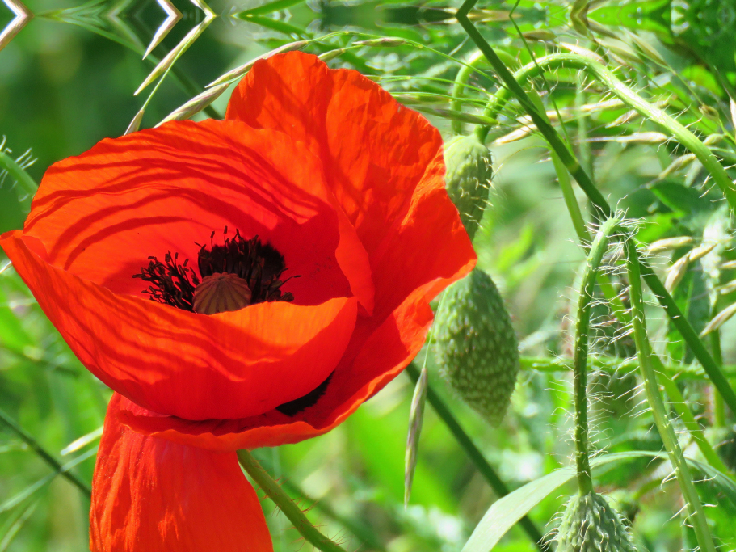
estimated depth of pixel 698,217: 8.6 inches.
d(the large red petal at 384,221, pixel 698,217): 3.0 inches.
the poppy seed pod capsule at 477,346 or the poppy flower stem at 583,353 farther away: The poppy seed pod capsule.
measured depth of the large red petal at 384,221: 6.7 inches.
